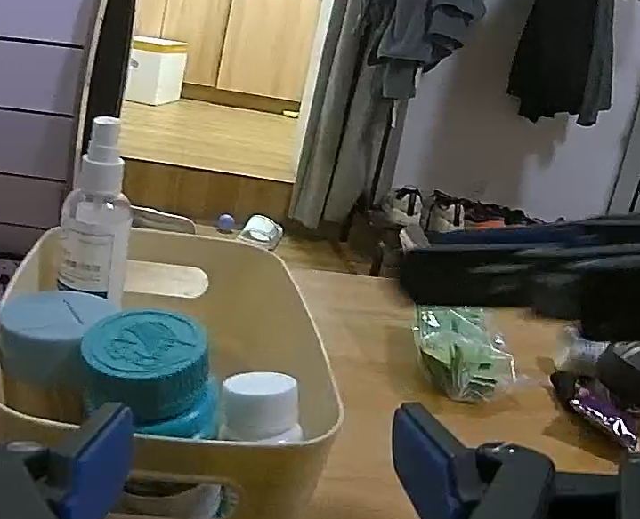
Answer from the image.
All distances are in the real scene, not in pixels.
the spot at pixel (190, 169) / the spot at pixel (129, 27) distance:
0.65 m.
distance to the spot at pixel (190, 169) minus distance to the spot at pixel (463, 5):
0.43 m.
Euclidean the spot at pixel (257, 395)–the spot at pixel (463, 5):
1.81 m.
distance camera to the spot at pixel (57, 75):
0.99 m.
